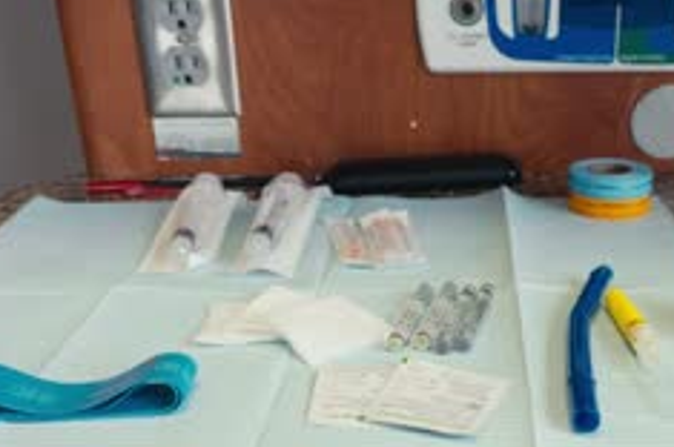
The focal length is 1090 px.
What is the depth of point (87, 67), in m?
0.817
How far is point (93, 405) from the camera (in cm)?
50.4
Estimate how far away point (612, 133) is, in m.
0.836
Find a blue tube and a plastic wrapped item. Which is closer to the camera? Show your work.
Blue tube: pixel (583, 353), depth ≈ 54.3 cm
Plastic wrapped item: pixel (193, 227), depth ≈ 68.9 cm
Compare the depths: 54.3 < 68.9
Closer: blue tube
